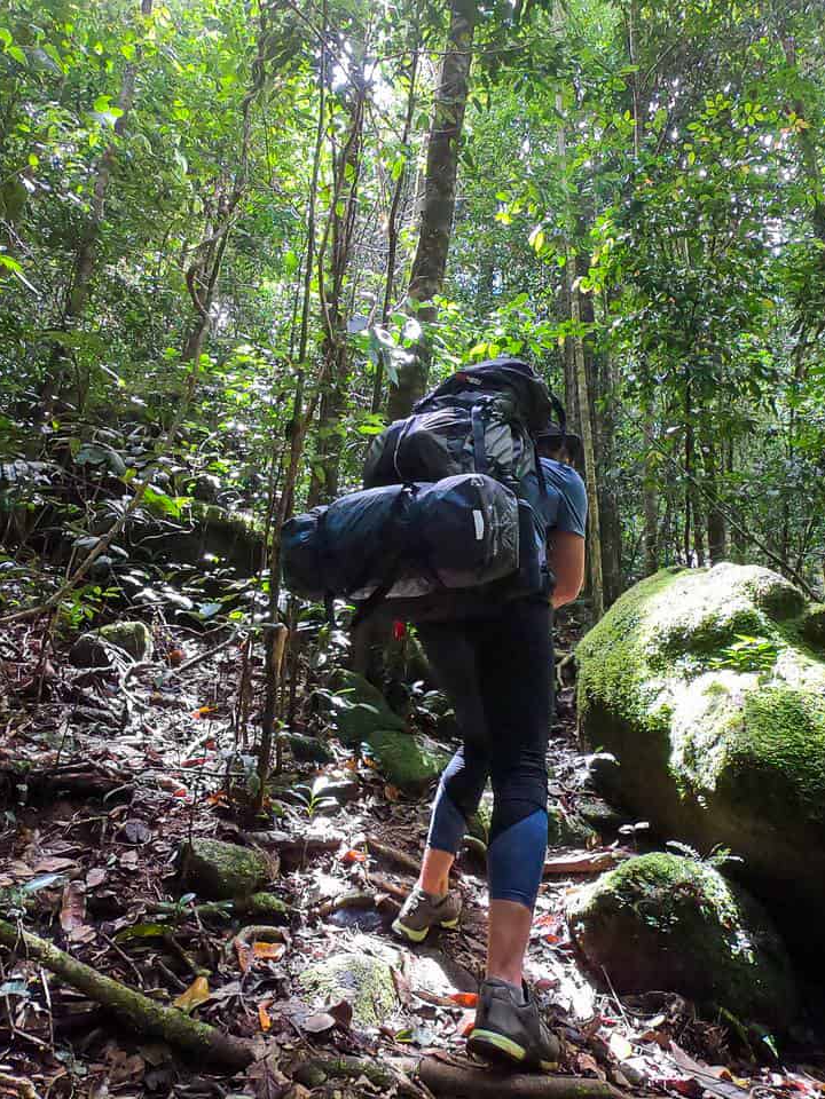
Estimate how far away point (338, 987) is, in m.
2.18
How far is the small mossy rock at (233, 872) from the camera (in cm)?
238.9
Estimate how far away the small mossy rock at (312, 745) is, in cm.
386.7
